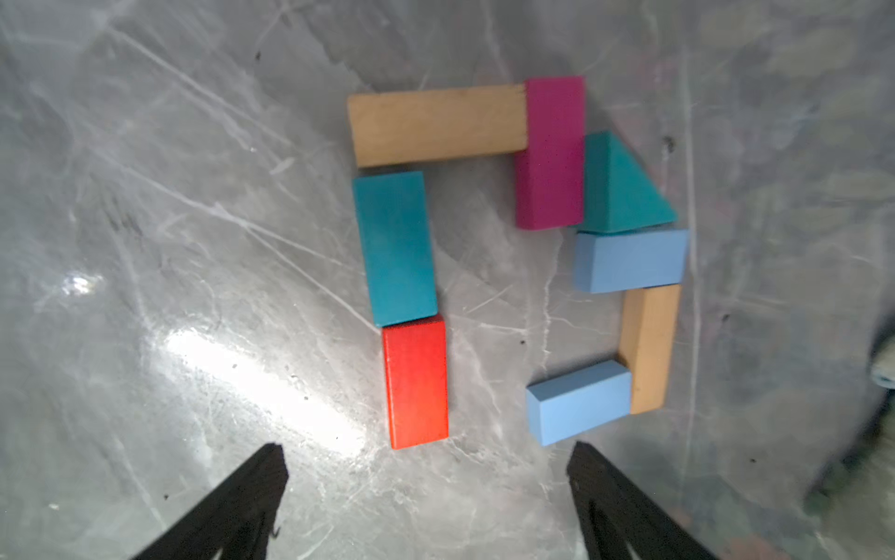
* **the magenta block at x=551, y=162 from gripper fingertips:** 12.3 cm
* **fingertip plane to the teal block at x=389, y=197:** 6.8 cm
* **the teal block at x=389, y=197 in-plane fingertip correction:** left by 1.9 cm and up by 5.8 cm
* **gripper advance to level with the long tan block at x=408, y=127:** 7.6 cm
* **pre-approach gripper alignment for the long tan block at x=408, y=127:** left by 1.1 cm and up by 8.3 cm
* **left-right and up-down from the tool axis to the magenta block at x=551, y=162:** right by 5.3 cm and up by 6.9 cm
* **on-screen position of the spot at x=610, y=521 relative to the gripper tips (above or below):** below
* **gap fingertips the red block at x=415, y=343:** 5.6 cm
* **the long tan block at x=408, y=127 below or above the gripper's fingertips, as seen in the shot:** above
